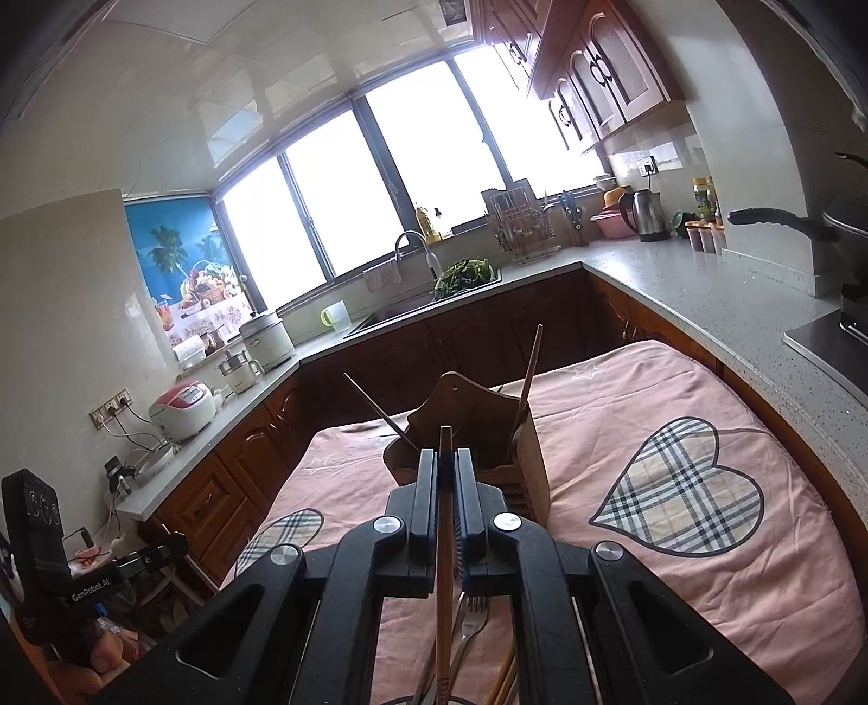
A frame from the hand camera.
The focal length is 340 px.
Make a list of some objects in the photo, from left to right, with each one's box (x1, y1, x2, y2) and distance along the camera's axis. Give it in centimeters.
white rice cooker: [149, 380, 216, 443], 104.5 cm
white rice cooker: [239, 310, 294, 372], 164.7 cm
wooden utensil holder: [384, 372, 551, 526], 34.1 cm
silver fork: [423, 597, 490, 705], 26.1 cm
green leafy vegetable: [434, 259, 494, 300], 154.9 cm
electric kettle: [618, 189, 670, 242], 109.6 cm

